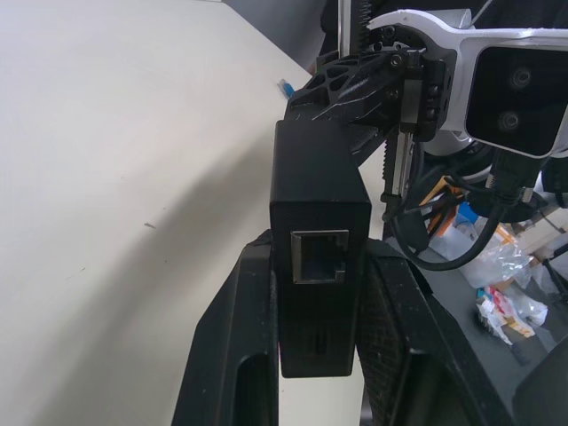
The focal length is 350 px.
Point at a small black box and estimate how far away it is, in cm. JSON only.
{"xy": [320, 204], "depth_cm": 6.9}
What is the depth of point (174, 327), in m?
0.173
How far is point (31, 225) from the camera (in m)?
0.164
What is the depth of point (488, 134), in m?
0.144
